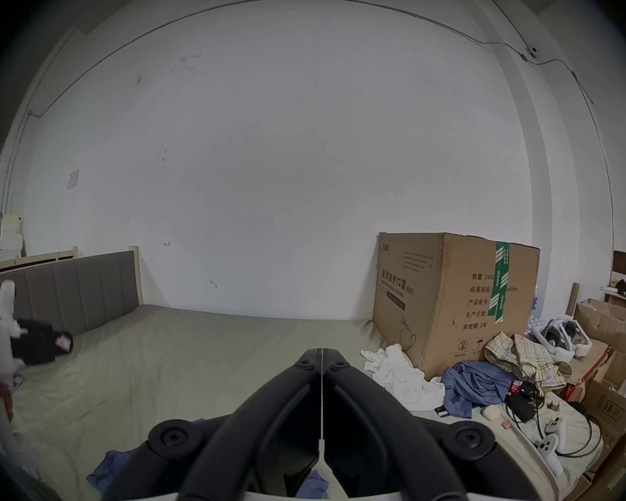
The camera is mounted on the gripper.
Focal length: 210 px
Judging from the image, how far is the spot at 288,153 from the spot at 428,94? (in cm) Tell me briefly.
The distance is about 104.7 cm.

Work out how far the spot at 195,241 is from the camera's viewpoint. (in cm) Tell me briefly.
Maybe 112.6 cm.

How far does the camera sit from the spot at 448,148? (in cm) Tell me briefly.
Around 108.4 cm.

I need the actual distance from the spot at 149,327 to the spot at 281,268, not the on-screen one. (in cm) Tell me briefly.
approx 77.0 cm

Checking: how far is the spot at 281,268 from my camera right now? (in cm) Tell me briefly.
Approximately 113.9 cm.

